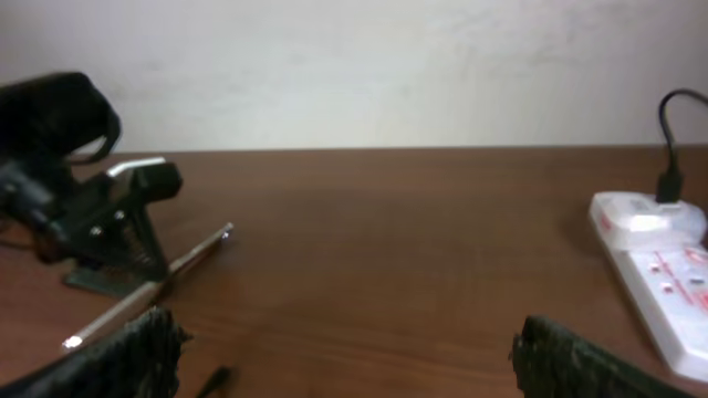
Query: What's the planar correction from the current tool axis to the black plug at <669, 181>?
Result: 26.8 cm to the right / 4.1 cm down
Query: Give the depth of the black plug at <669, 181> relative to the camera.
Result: Roughly 30.0 cm
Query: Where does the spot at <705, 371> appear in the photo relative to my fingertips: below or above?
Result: Below
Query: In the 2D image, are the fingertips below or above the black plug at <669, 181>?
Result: Below
